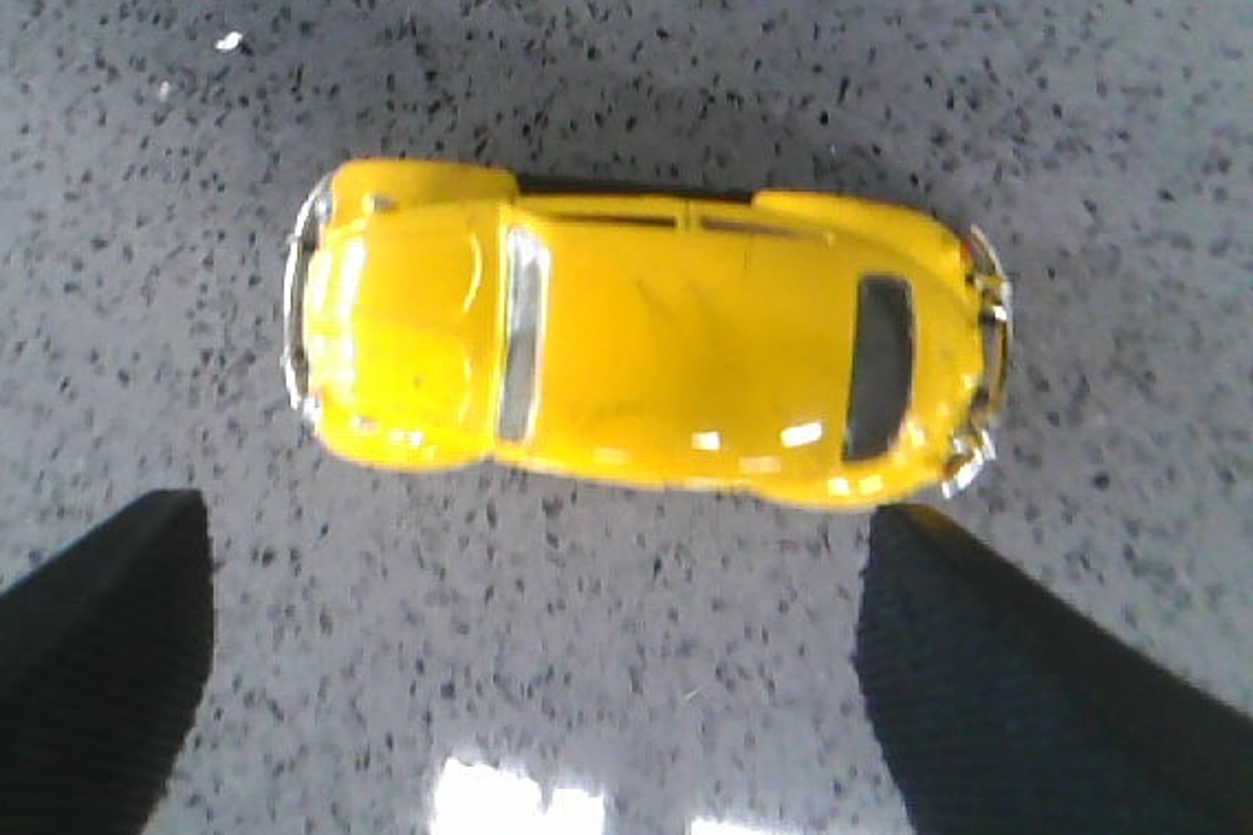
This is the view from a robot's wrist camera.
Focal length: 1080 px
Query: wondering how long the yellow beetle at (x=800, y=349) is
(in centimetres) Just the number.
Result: 12.0
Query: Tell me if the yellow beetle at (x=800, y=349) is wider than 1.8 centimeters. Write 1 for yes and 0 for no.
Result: 1
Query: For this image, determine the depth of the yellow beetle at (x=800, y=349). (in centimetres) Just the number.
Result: 14.6
